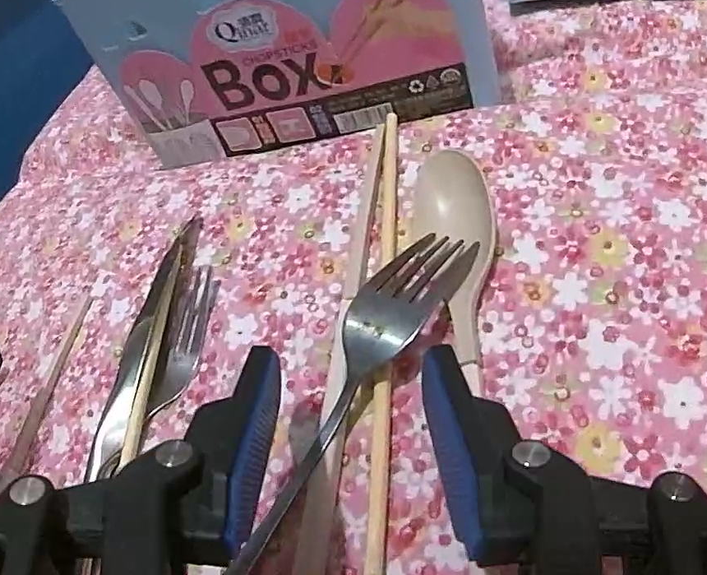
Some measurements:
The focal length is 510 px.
> depth from camera for point <510, 206>
1: 11.1 centimetres
2: 34.7 centimetres
3: 23.7 centimetres
4: 16.2 centimetres
4
> Which is closer: point <318, 313>, point <385, 375>?
1: point <318, 313>
2: point <385, 375>
2
> For this image, determine the depth of point <197, 558>.
1: 4.6 centimetres
2: 7.1 centimetres
2
> Give the depth of point <289, 336> relative to the camera.
1: 16.3 centimetres
2: 31.9 centimetres
3: 8.4 centimetres
1
> Of the two, point <19, 150> and point <661, 404>, which one is farther back?
1: point <661, 404>
2: point <19, 150>
2
> how far point <289, 336> from point <385, 375>
1: 3.7 centimetres
2: 1.8 centimetres
3: 16.7 centimetres
4: 7.9 centimetres
1
